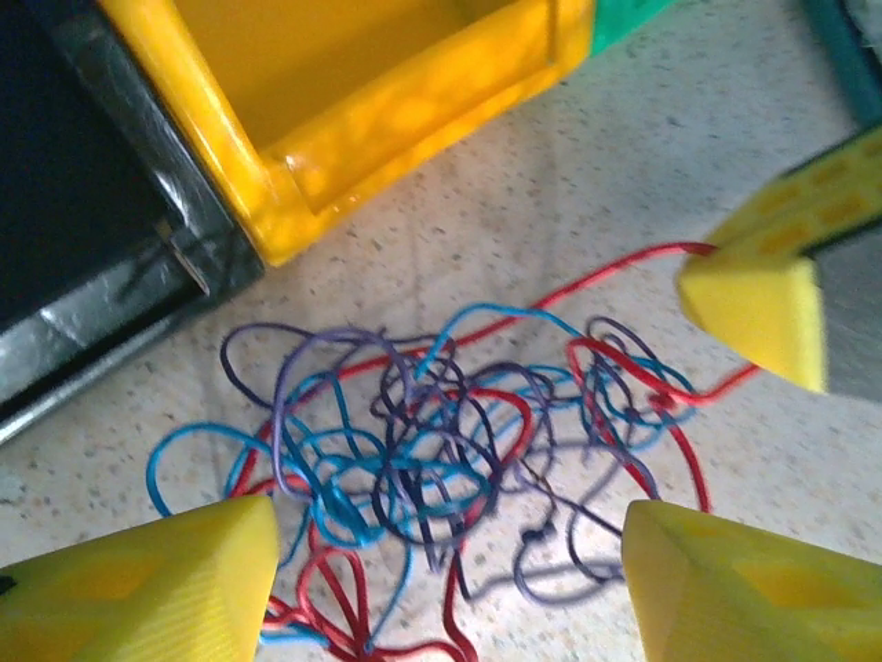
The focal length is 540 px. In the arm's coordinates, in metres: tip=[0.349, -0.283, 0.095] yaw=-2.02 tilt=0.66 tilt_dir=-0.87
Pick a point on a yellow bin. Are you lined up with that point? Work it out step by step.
Yellow bin: at (308, 102)
Where the gripper would land, going straight down: (377, 472)
Offset right in the picture: about -0.025 m
Offset up in the picture: about 0.114 m
Picture right, in the arm's axes = (cos(yaw), sin(yaw)) = (cos(-2.02), sin(-2.02)) = (-0.434, -0.901)
Picture up, in the arm's axes = (-sin(yaw), cos(yaw)) = (0.901, -0.434)
Move = offset right * picture right + offset up * picture up = -0.025 * (-0.434, -0.901) + 0.114 * (0.901, -0.434) = (0.114, -0.027) m
New position = tip + move = (0.349, -0.283) + (0.114, -0.027) = (0.463, -0.310) m
Length of the move = sqrt(0.114^2 + (-0.027)^2) = 0.117 m
Lined up (within 0.02 m)? 0.117 >= 0.02, so no
